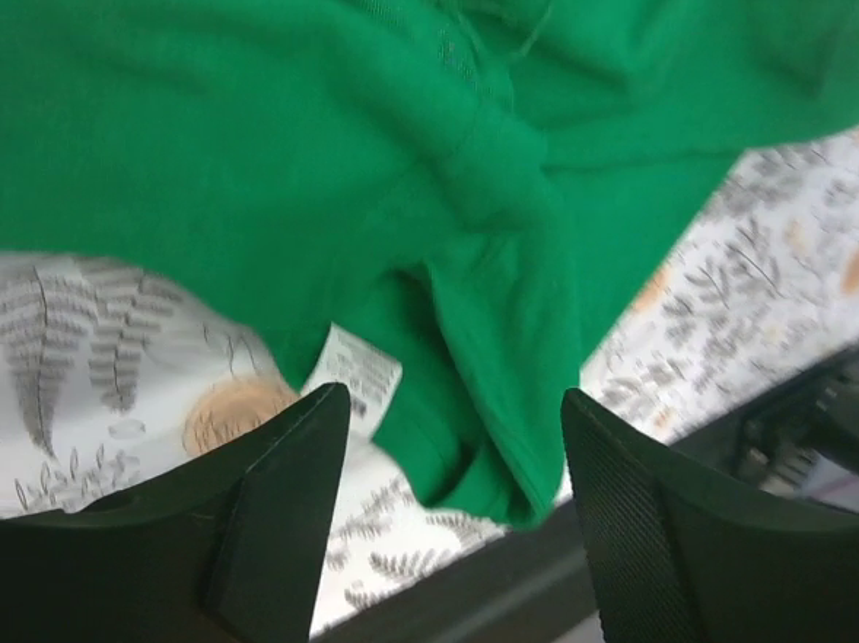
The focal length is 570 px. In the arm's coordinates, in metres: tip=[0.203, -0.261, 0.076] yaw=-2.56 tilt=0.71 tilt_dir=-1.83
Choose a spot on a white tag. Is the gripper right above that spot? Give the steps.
White tag: pixel (352, 362)
Spot straight below the gripper: (362, 328)
Error right in the picture ≈ -0.007 m
Error up in the picture ≈ -0.010 m
Picture right, in the arm's axes = (cos(yaw), sin(yaw)) = (cos(-2.56), sin(-2.56)) = (-0.836, -0.549)
Picture up, in the arm's axes = (-sin(yaw), cos(yaw)) = (0.549, -0.836)
Move = error right × picture right + error up × picture up = -0.007 × (-0.836, -0.549) + (-0.010) × (0.549, -0.836) = (0.000, 0.012) m
Goal = tip + move = (0.203, -0.261) + (0.000, 0.012) = (0.203, -0.249) m
Distance to move = √(0.000² + 0.012²) = 0.012 m
Lined up (within 0.02 m)? 0.012 < 0.02, so yes
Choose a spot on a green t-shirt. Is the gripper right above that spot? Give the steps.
Green t-shirt: pixel (452, 166)
Spot straight below the gripper: (362, 328)
Error right in the picture ≈ 0.003 m
Error up in the picture ≈ 0.058 m
Picture right, in the arm's axes = (cos(yaw), sin(yaw)) = (cos(-2.56), sin(-2.56)) = (-0.836, -0.549)
Picture up, in the arm's axes = (-sin(yaw), cos(yaw)) = (0.549, -0.836)
Move = error right × picture right + error up × picture up = 0.003 × (-0.836, -0.549) + 0.058 × (0.549, -0.836) = (0.029, -0.050) m
Goal = tip + move = (0.203, -0.261) + (0.029, -0.050) = (0.232, -0.311) m
Distance to move = √(0.029² + (-0.050)²) = 0.058 m
Lined up (within 0.02 m)? 0.058 ≥ 0.02, so no
